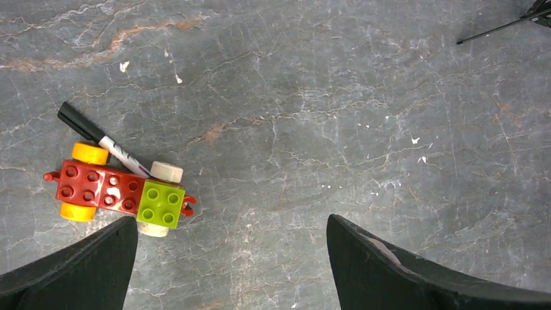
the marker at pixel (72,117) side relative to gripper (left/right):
Left.
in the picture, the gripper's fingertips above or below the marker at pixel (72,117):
Below.
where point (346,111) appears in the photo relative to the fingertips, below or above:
Above.
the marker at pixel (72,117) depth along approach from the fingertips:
5.2in.
